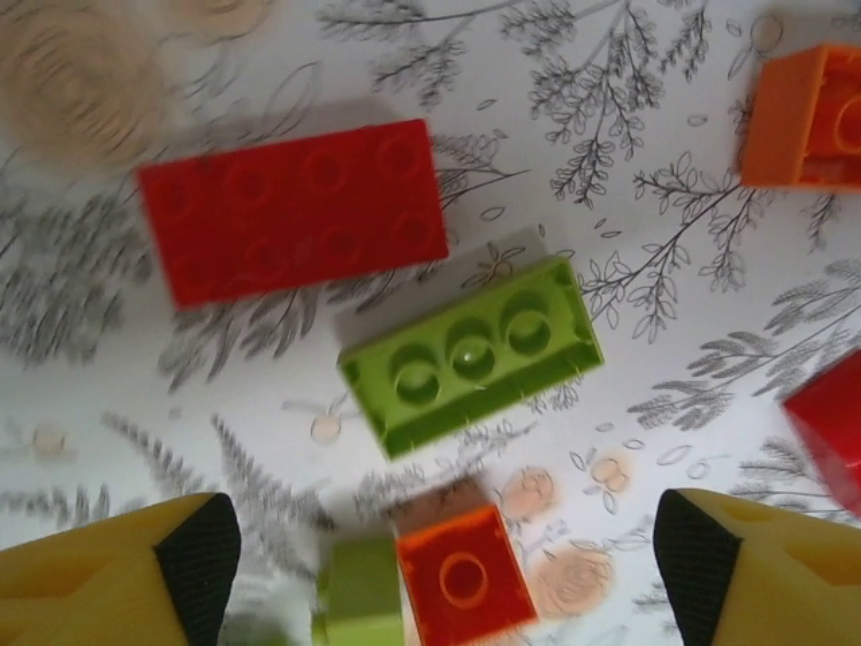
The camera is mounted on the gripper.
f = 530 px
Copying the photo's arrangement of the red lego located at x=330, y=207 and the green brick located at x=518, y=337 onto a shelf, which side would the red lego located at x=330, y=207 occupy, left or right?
left

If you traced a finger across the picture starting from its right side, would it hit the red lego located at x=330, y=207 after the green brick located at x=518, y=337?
yes

